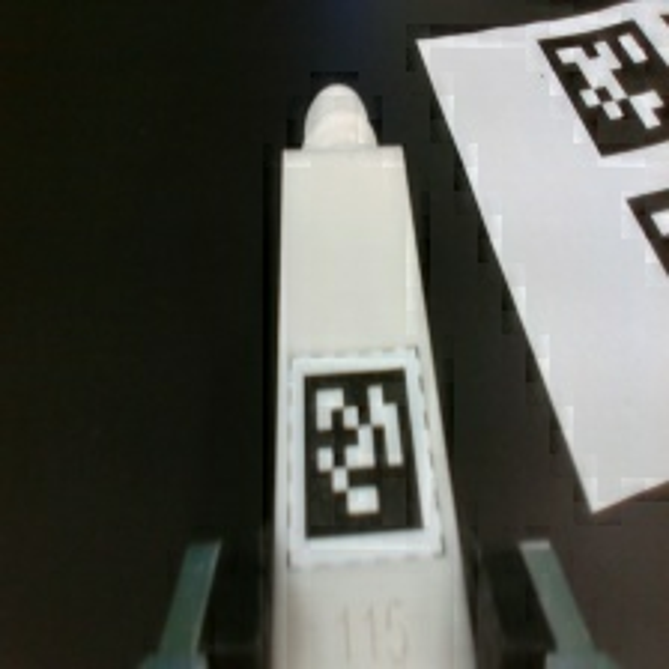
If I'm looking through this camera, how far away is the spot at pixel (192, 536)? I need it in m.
0.11 m
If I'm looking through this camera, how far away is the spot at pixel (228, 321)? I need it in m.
0.14 m
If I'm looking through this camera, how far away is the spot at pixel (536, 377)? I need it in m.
0.13 m
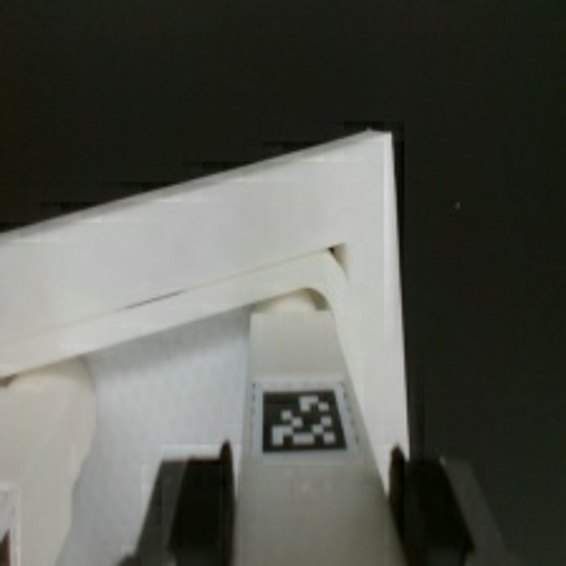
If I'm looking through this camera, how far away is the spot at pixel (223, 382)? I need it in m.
0.19 m
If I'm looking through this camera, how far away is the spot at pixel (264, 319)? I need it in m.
0.15 m
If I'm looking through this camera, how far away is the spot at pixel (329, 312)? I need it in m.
0.16 m
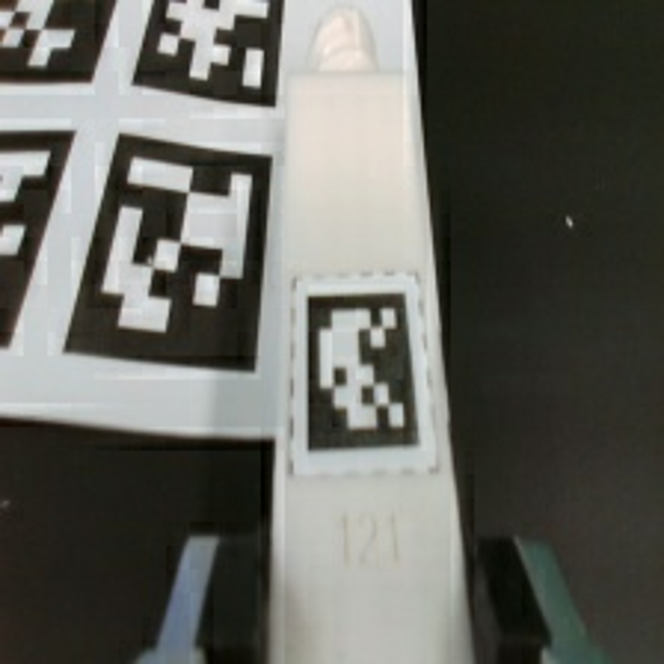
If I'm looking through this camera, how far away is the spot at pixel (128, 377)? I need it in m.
0.12 m
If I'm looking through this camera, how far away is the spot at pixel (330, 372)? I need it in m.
0.09 m
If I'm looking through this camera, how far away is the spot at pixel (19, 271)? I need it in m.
0.13 m
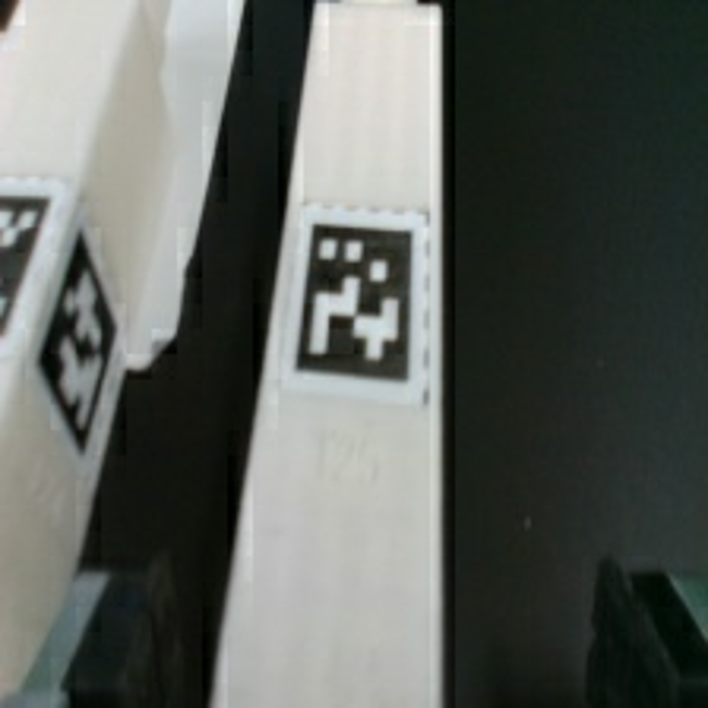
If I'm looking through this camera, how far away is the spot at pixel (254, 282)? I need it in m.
0.13 m
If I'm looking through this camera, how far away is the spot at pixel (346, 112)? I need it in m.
0.11 m
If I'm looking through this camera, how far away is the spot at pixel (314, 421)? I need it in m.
0.08 m
